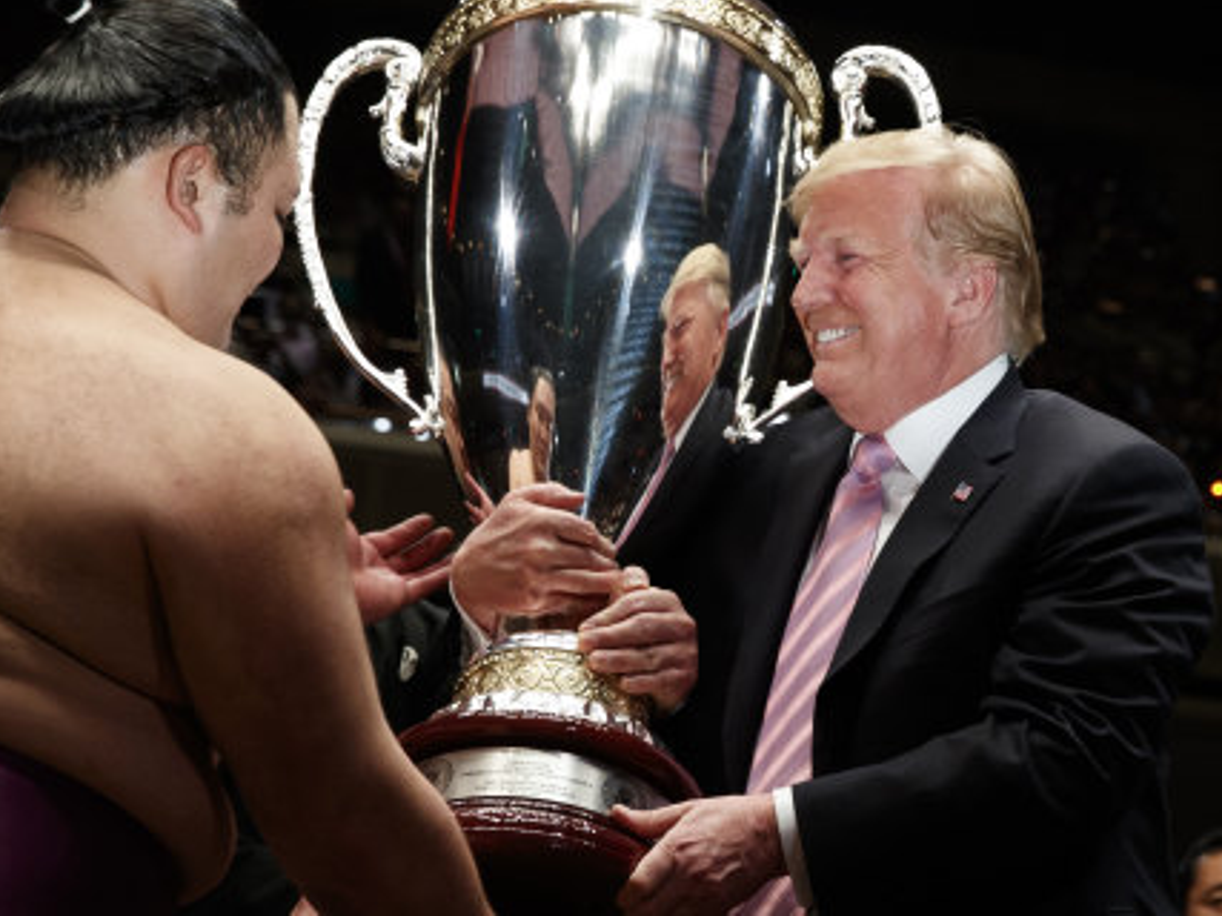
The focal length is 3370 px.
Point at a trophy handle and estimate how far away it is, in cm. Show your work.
Position in the image: (854, 121)
Opposite edges: (748, 442), (894, 50)
Apparent span = √((894 − 748)² + (442 − 50)²) = 418 px
Physical span ≈ 34.0 cm
Depth = focal length × physical span ÷ apparent span = 3370 × 34.0 ÷ 418 = 274.1 cm
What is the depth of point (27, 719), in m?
1.980
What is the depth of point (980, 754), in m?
2.320
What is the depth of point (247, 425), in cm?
200.7
